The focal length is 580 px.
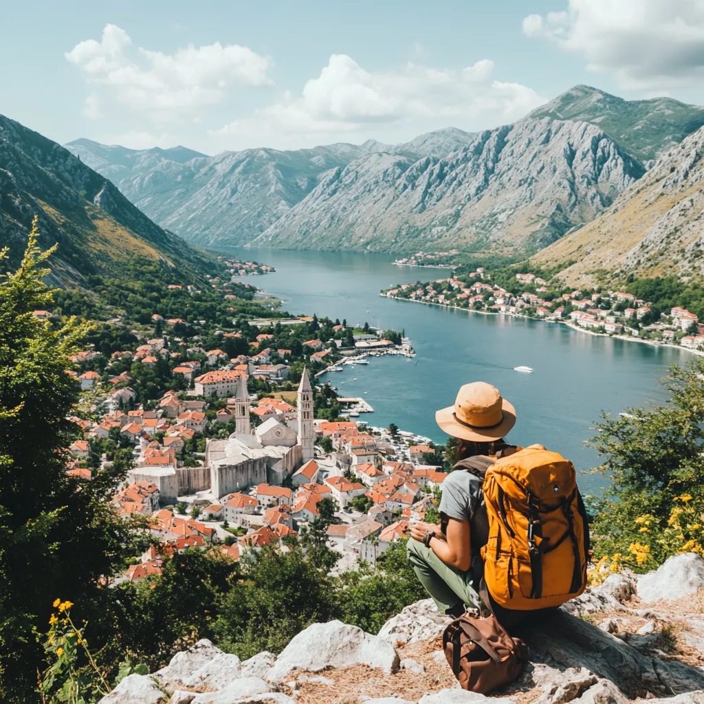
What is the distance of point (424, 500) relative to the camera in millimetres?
24703

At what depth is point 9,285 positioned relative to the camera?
592cm

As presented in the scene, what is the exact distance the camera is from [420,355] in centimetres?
5641

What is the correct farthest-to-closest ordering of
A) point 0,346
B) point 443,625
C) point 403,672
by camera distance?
point 0,346 > point 443,625 > point 403,672

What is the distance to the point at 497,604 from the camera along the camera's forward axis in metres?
2.71

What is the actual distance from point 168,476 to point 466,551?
2515cm

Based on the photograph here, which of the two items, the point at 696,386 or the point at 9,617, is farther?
the point at 696,386

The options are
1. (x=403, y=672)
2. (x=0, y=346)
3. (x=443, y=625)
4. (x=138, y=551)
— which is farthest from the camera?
(x=138, y=551)

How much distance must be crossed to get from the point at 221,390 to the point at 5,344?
41219mm

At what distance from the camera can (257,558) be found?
10.7m

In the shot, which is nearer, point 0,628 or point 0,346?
point 0,628

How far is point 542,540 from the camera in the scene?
2355 mm

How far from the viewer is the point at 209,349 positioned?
57.5 m

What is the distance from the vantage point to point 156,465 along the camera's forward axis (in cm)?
2725

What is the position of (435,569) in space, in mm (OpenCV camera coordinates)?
(440, 1145, 3070)

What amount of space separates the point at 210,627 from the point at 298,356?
5007 cm

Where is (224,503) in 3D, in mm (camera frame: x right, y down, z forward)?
(-5447, 6474, 24922)

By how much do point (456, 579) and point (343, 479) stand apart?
25.4 m

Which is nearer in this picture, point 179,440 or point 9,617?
point 9,617

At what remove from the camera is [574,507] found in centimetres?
242

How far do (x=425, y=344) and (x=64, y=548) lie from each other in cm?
5674

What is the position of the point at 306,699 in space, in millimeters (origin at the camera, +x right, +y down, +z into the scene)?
(-219, 1690, 2838)

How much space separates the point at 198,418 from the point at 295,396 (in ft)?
32.7
